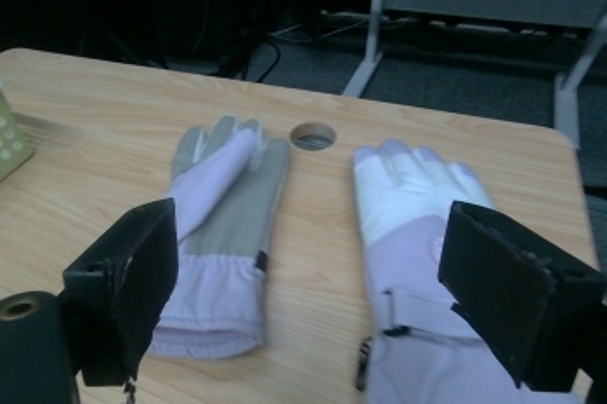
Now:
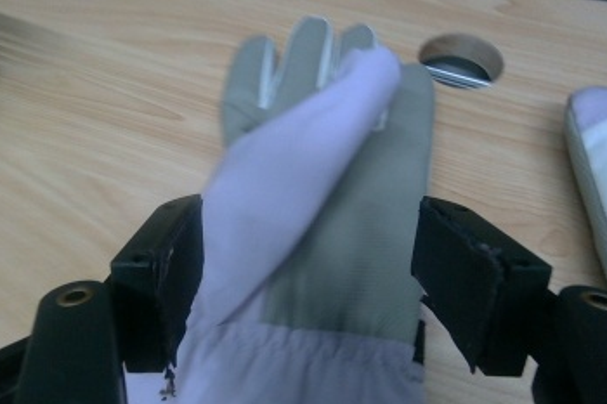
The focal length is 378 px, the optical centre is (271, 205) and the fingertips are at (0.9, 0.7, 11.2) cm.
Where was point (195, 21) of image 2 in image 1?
[161, 120]
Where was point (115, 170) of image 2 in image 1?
[110, 201]
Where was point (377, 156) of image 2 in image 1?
[251, 184]
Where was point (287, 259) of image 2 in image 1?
[198, 227]
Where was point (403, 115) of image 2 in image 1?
[268, 163]
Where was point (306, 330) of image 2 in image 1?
[205, 256]
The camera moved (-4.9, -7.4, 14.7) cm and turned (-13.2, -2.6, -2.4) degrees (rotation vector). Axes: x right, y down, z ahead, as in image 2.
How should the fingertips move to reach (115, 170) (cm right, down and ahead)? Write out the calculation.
Same point in image 1: (110, 201)
Lens distortion: small
Without the rotation = (110, 201) rotated by (13.2, 2.6, 2.4) degrees = (127, 106)
Shift in y = 106 − 170 = -64 px
Pixels from centre = 106 − 205 = -99 px
Depth = (focal length × move down − pixels from centre × move ahead) / shift = (378 × (-7.4) − (-99) × 14.7) / (-64) = (-2797.2 − (-1455.3)) / (-64) = -1341.9 / (-64) = 21.0 cm
Right of the camera = (x − centre x) × depth / focal length = (115 − 271) × 21.0 / 378 = -8.7 cm
Down from the camera = (y − centre y) × depth / focal length = (170 − 205) × 21.0 / 378 = -1.9 cm
Offset = (right, down, depth) − fingertips = (-8.7, -1.9, 21.0) − (0.9, 0.7, 11.2) = (-9.6, -2.6, 9.8) cm
Between the fingers? no
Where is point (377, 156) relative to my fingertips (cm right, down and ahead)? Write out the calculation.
Same point in image 1: (251, 184)
Lens distortion: small
Without the rotation = (251, 184) rotated by (13.2, 2.6, 2.4) degrees = (271, 93)
Shift in x = 271 − 377 = -106 px
Pixels from centre = 271 − 271 = 0 px
Depth = (focal length × move right − pixels from centre × move ahead) / shift = (378 × (-4.9) − 0 × 14.7) / (-106) = (-1852.2 − 0) / (-106) = -1852.2 / (-106) = 17.5 cm
Right of the camera = (x − centre x) × depth / focal length = (377 − 271) × 17.5 / 378 = 4.9 cm
Down from the camera = (y − centre y) × depth / focal length = (156 − 205) × 17.5 / 378 = -2.3 cm
Offset = (right, down, depth) − fingertips = (4.9, -2.3, 17.5) − (0.9, 0.7, 11.2) = (4.0, -3.0, 6.3) cm
Between the fingers? no
